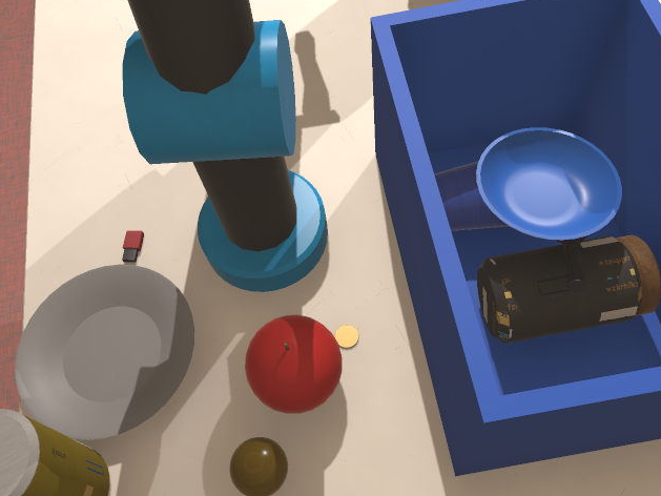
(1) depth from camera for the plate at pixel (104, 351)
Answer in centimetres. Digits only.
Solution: 54.6
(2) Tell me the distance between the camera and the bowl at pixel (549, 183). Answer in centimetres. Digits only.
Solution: 49.0
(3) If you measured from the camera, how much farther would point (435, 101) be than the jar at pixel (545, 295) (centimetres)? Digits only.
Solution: 8.0
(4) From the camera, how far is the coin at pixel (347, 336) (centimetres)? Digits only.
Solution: 53.6
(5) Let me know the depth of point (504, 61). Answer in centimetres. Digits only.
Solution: 52.2
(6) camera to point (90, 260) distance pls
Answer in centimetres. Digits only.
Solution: 59.4
